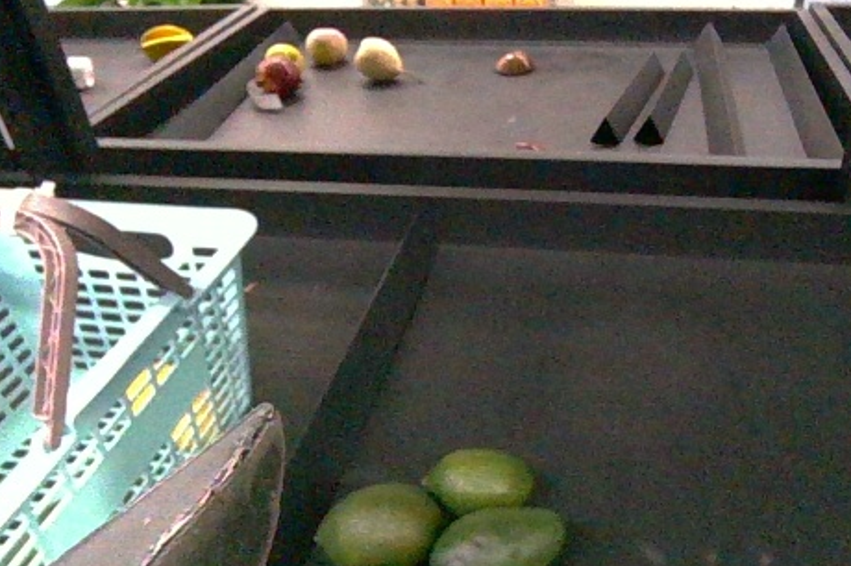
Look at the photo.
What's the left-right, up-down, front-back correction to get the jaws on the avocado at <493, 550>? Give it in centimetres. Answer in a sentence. I can touch the avocado at <493, 550> with my fingertips by moving 3.1 centimetres to the left, 35.6 centimetres down and 27.1 centimetres forward.
